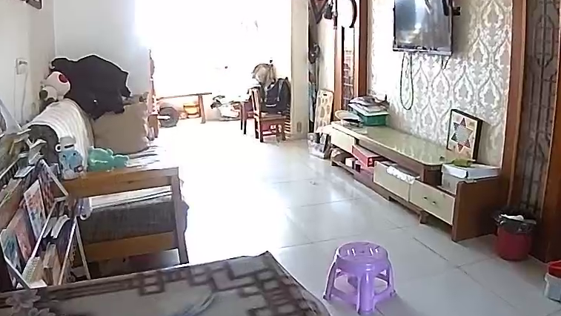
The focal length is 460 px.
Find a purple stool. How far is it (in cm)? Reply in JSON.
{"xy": [363, 264], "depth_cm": 194.8}
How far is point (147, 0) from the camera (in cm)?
320.7
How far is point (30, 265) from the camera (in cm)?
114.7
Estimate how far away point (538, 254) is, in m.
2.362
